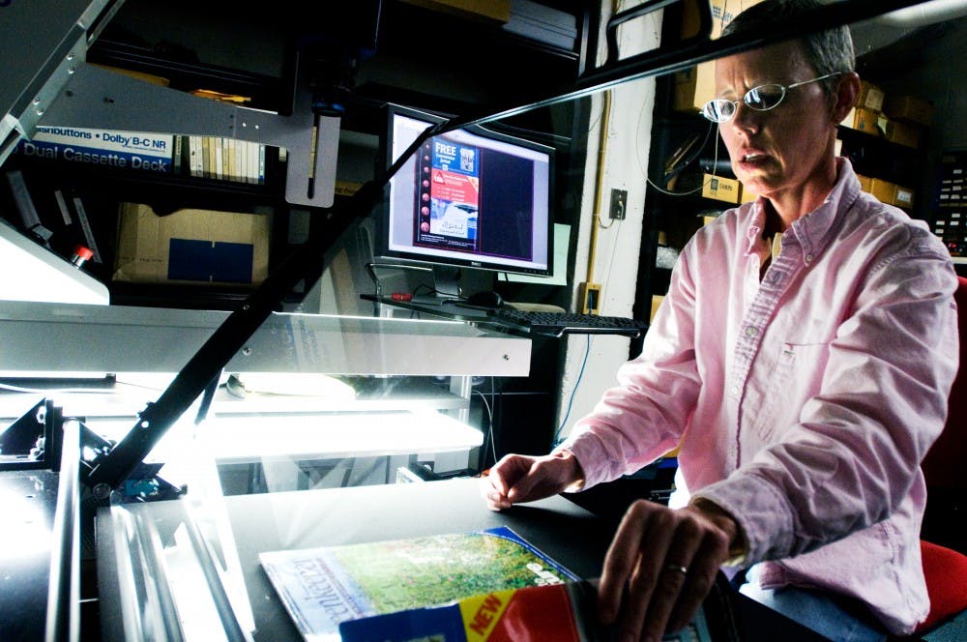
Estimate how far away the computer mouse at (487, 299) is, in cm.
125.4
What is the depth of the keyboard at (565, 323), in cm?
106.1
